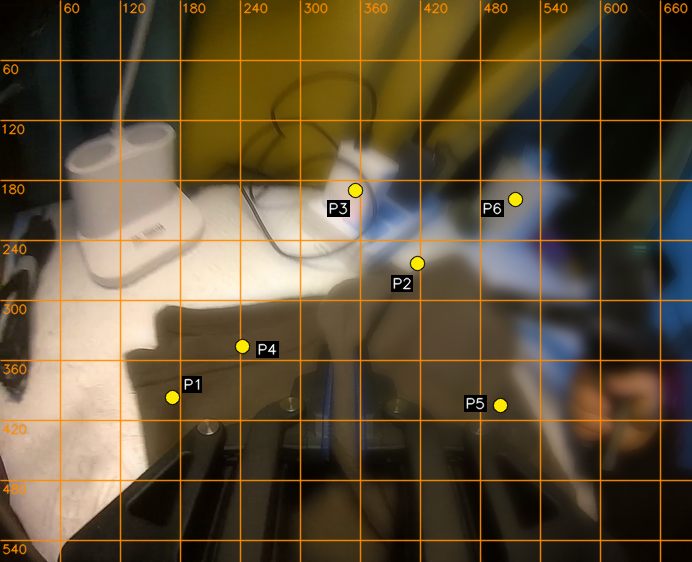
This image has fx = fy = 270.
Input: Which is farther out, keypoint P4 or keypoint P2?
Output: keypoint P2
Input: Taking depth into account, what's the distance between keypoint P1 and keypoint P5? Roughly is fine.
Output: 21 cm
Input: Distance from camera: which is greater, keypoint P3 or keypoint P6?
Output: keypoint P6
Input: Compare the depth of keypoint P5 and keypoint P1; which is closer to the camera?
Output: keypoint P1
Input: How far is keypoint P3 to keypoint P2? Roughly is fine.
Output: 10 cm
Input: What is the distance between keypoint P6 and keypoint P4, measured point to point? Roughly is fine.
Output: 40 cm
